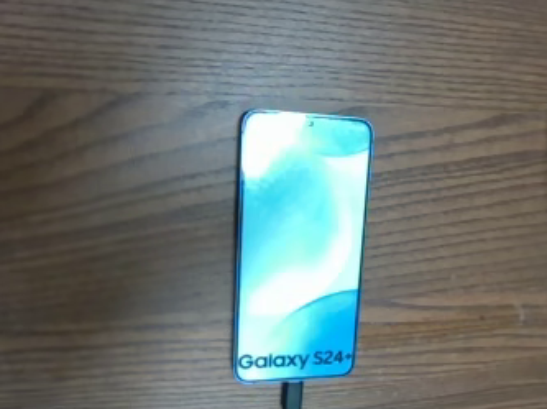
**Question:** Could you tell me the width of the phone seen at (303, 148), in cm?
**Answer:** I'd say 7.4 cm.

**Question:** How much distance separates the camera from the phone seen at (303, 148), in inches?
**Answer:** Somewhere near 11.7 in.

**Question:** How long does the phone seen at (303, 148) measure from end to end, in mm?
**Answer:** Estimated 157 mm.

